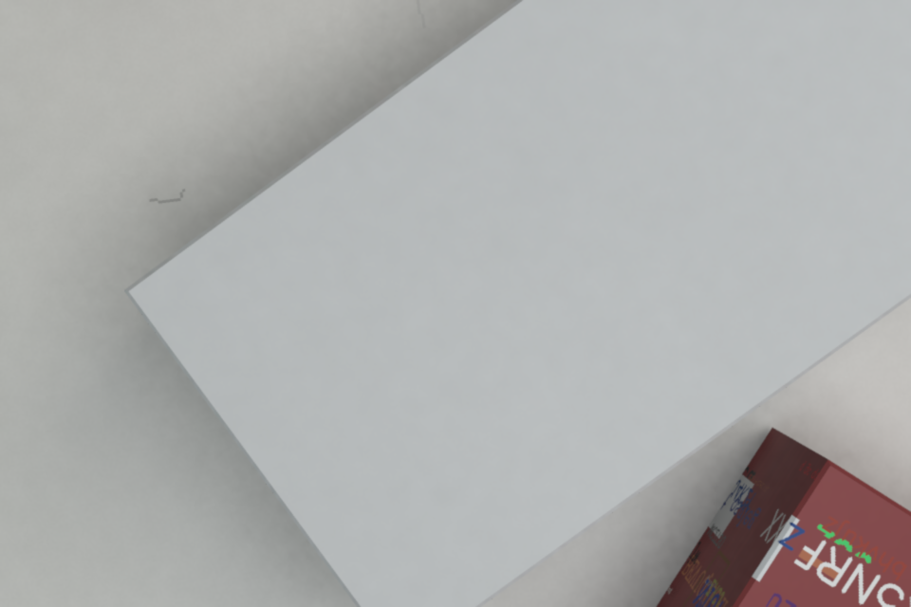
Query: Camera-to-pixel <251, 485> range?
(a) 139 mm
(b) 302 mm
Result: b
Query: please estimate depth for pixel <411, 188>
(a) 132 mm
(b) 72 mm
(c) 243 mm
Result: c
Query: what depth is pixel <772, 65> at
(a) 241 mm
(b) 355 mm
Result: a
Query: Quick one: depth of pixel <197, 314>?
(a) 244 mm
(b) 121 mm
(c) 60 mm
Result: a
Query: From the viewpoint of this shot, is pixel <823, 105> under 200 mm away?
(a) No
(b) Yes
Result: a
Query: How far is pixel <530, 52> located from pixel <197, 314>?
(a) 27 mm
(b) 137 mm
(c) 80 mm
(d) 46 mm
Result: c
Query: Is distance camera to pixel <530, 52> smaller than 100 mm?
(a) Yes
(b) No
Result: b
